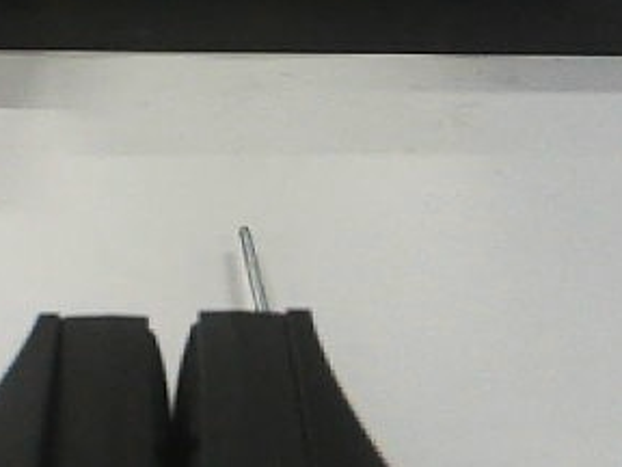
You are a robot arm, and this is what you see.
What is the distance between the camera and the spot at (305, 349), in mm? Leave out the unit.
111
Is the slim steel-shafted screwdriver seen at (251, 271) nearer to the point the photo was taken from than the spot at (141, 429)? Return a boolean.
false
Between the spot at (305, 349) and the slim steel-shafted screwdriver seen at (251, 271), how far is it, in mm? Leave out the unit.
411
what is distance of the spot at (510, 431) to the camera
[mm] Leave out the unit.
445
